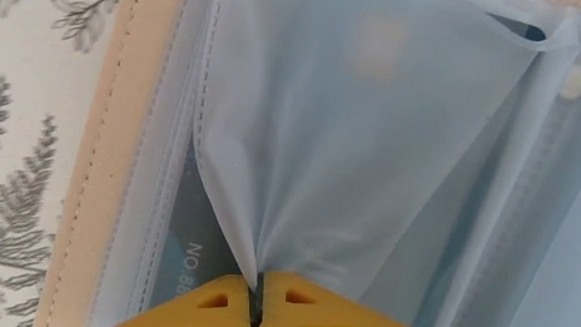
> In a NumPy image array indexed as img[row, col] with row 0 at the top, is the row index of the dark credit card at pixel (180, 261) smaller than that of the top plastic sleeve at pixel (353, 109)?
no
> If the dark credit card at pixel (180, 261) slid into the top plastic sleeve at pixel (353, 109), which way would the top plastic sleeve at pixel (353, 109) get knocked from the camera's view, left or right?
right
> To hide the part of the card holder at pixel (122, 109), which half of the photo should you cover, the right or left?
left
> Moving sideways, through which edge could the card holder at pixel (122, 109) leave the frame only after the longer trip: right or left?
right
